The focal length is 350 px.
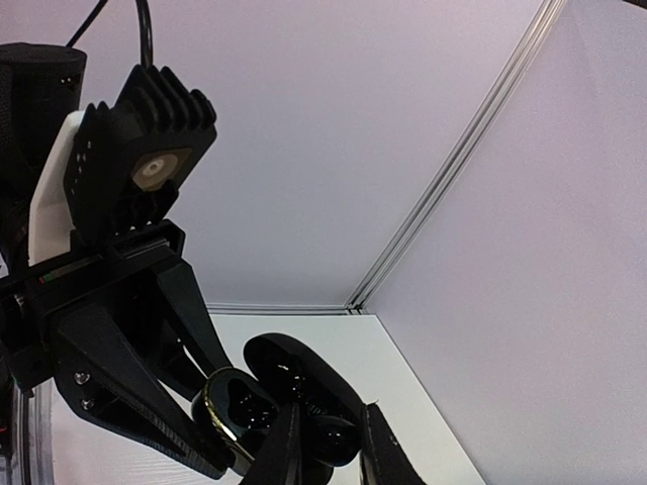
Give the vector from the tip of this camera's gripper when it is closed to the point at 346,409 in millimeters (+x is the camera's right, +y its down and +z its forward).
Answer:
(5, -2, 3)

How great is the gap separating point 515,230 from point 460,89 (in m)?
0.29

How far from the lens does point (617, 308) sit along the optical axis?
417 millimetres

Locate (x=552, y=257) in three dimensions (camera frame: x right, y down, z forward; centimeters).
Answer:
(40.6, 2.8, 52.4)

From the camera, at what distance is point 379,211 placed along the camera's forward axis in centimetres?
71.7

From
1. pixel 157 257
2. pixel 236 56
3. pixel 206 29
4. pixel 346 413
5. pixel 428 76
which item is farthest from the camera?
pixel 428 76

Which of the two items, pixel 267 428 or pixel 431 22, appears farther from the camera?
pixel 431 22

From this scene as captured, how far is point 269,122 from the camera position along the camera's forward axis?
488 mm

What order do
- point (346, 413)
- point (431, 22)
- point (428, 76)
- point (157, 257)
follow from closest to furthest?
point (346, 413), point (157, 257), point (431, 22), point (428, 76)

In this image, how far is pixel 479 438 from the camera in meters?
0.57

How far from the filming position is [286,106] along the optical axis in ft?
1.58

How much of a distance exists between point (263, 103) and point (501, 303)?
547 millimetres

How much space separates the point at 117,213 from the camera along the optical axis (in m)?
0.09

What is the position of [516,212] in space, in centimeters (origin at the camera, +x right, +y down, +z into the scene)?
(36.6, -5.5, 59.1)

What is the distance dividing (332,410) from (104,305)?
9.4cm

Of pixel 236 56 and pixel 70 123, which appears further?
pixel 236 56

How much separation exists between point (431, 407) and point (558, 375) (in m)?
0.28

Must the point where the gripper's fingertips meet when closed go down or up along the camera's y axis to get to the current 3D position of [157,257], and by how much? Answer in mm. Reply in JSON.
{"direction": "up", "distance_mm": 46}

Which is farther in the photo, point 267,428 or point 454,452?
point 454,452

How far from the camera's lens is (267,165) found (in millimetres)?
533

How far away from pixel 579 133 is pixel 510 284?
12.43 inches

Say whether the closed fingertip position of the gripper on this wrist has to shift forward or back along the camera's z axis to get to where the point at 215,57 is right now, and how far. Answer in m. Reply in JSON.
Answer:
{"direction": "forward", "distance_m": 0.296}

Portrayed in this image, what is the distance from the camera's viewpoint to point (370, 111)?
0.55 m

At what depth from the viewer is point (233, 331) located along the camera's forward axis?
1.928ft

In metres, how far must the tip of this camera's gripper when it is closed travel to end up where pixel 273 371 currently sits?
0.03

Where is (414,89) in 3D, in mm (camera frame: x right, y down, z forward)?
(158, -267, 551)

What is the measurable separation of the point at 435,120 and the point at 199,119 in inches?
24.40
